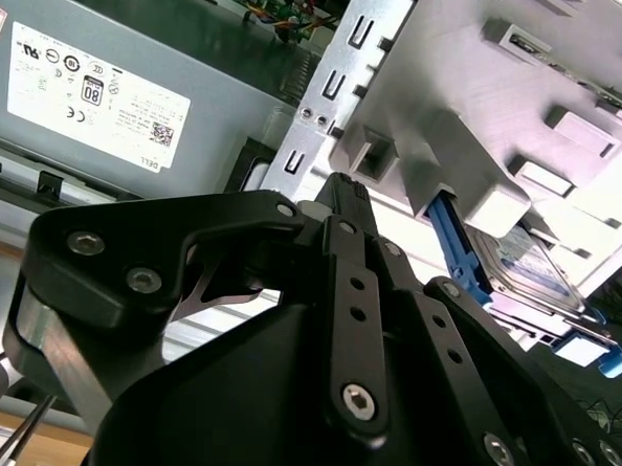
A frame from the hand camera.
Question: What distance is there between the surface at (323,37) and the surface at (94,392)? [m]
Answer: Somewhere around 0.284 m.

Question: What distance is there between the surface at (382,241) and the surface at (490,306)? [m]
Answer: Somewhere around 0.140 m.

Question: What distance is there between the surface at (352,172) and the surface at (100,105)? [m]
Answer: Somewhere around 0.188 m.

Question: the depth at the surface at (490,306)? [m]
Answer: Close to 0.235 m.

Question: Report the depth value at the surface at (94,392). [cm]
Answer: Its depth is about 6.9 cm.

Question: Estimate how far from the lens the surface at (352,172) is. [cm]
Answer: Maybe 32.4 cm.

